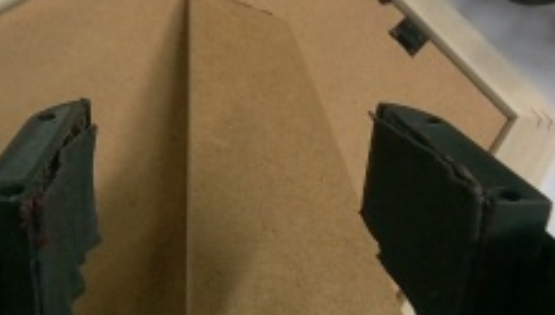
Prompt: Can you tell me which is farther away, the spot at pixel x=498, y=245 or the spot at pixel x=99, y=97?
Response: spot at pixel x=99, y=97

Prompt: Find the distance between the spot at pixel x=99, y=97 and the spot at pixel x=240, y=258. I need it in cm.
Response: 7.2

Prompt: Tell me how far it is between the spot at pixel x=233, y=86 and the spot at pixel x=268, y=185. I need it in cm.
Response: 3.7

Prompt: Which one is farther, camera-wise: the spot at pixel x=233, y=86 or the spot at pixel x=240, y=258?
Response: spot at pixel x=233, y=86

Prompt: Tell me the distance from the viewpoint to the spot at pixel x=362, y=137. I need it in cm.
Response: 21.0

